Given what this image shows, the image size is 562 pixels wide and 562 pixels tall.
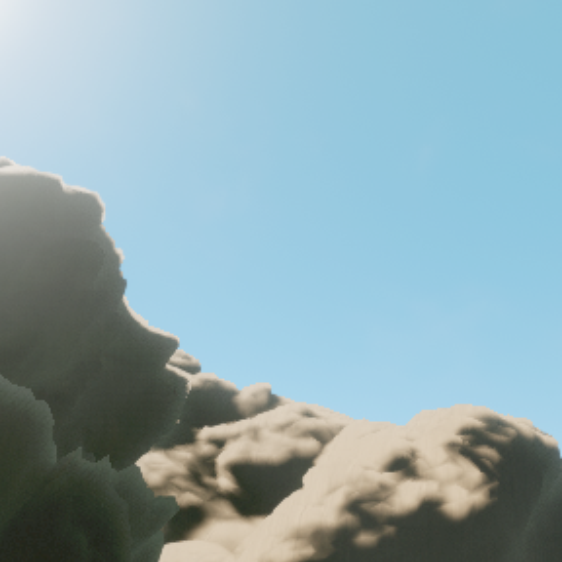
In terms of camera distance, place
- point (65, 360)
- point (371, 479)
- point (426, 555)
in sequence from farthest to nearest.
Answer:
point (371, 479)
point (426, 555)
point (65, 360)

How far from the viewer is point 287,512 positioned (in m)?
79.7

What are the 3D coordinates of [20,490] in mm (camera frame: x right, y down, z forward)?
(-7085, 5633, 16316)

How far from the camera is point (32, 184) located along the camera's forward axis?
125 feet

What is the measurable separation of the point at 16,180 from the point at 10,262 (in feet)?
21.5

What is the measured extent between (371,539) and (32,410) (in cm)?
6461

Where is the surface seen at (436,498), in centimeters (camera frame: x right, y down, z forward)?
(1728, 2521, 7786)

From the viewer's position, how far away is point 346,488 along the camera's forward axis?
3131 inches

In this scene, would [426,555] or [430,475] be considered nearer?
[426,555]

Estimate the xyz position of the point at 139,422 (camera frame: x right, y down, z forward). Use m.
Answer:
(-12.02, 11.64, 51.21)

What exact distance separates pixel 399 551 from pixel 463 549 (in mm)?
7257

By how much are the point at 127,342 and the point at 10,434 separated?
3272 centimetres

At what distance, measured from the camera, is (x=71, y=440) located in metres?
38.2

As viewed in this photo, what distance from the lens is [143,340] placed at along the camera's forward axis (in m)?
50.3

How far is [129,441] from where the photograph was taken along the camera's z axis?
5054 centimetres

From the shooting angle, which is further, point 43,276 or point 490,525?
point 490,525

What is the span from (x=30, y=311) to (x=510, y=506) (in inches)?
2648

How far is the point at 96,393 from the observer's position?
151 feet

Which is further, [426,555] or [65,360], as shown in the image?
[426,555]

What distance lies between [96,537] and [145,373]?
34581 mm

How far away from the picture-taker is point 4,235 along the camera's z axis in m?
33.2

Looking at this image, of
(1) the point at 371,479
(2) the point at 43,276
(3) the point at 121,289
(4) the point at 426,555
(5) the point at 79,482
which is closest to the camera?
(5) the point at 79,482

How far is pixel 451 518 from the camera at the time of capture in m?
75.4
